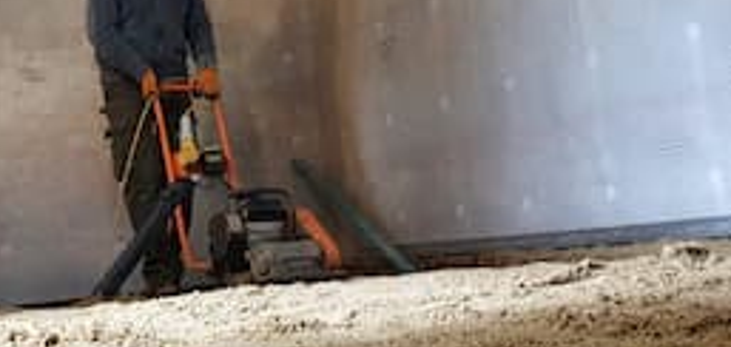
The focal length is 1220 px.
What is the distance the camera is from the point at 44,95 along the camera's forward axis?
514cm

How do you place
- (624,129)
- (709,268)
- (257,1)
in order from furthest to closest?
(257,1)
(624,129)
(709,268)

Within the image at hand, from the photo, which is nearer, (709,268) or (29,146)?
(709,268)

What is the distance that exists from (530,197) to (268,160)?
1725 mm

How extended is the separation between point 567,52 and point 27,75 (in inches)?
94.8

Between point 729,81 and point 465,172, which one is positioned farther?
point 465,172

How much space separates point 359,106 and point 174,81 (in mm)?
1072

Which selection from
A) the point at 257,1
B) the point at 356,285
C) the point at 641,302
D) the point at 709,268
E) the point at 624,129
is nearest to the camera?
the point at 641,302

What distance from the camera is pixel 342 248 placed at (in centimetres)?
537

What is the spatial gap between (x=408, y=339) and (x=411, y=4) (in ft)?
10.4

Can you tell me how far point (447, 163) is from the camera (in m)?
4.64

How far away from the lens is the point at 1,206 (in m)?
5.03

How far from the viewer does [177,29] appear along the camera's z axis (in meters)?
4.59

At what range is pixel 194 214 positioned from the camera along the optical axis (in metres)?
5.19

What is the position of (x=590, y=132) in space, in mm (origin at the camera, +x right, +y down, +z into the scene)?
(691, -130, 3861)

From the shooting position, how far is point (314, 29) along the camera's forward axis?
561 cm

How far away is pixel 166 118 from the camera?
4.33 metres

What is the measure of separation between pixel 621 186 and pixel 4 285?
2.62 m

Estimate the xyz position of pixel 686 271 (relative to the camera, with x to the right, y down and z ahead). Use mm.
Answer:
(631, 192, 2501)

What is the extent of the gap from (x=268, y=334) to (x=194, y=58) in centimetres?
281

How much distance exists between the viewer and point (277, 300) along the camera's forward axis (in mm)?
2730

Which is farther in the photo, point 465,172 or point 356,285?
point 465,172

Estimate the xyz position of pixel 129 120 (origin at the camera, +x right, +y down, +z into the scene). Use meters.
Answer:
(-0.87, -0.19, 4.41)
